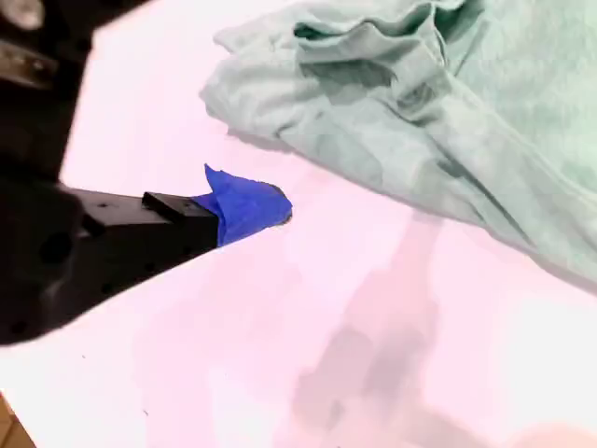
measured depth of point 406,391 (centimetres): 14.1
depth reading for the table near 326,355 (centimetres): 16.6
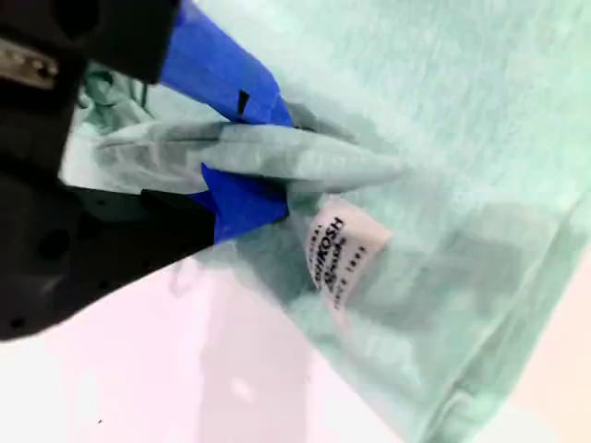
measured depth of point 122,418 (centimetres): 19.9
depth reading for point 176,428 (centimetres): 16.7
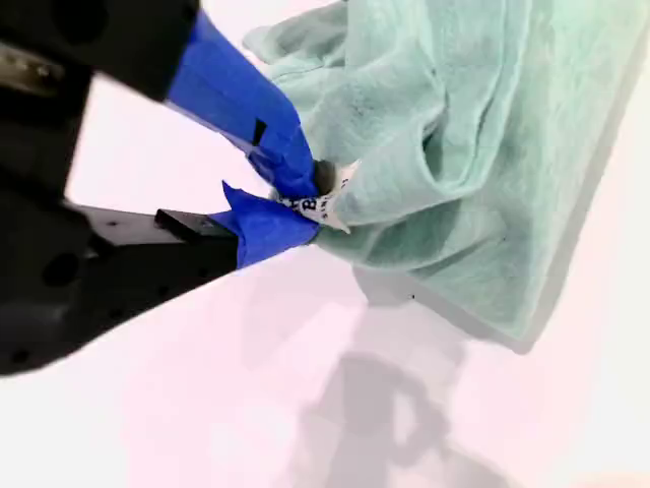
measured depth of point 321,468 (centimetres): 14.4
